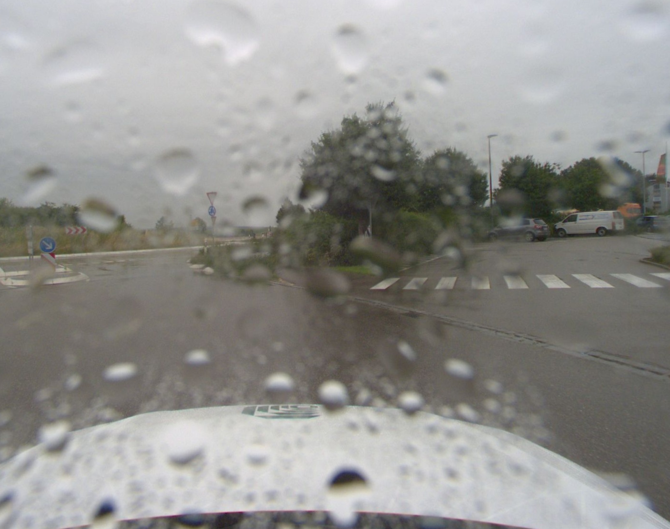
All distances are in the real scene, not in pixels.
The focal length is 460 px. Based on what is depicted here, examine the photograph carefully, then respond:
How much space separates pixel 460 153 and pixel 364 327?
3358 centimetres

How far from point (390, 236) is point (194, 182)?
11.8 m

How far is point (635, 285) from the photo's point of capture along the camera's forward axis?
10.7 meters

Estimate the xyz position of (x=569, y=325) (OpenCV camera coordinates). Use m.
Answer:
(3.32, 0.85, 7.32)

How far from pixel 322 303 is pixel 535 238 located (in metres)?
26.1

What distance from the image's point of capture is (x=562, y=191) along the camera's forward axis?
3977 centimetres

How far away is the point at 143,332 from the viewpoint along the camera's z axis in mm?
7255

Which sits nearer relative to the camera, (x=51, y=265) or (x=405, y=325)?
(x=405, y=325)

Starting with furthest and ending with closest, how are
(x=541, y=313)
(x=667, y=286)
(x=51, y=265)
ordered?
(x=51, y=265)
(x=667, y=286)
(x=541, y=313)

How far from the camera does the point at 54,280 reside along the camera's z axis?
16129mm

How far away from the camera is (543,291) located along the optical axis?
10414 mm

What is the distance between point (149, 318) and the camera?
854cm

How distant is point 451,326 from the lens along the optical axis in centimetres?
758

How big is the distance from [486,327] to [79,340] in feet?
20.2

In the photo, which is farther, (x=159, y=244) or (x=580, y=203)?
(x=580, y=203)

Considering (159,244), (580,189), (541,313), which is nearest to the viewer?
(541,313)

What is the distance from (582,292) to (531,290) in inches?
36.9

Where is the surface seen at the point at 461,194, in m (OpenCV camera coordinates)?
(9.31, -5.29, 36.32)

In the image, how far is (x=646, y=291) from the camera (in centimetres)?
975

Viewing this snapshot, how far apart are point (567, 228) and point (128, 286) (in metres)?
36.9

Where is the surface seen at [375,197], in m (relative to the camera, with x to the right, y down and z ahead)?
(1.40, -2.46, 17.22)

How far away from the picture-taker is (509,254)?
19426 mm
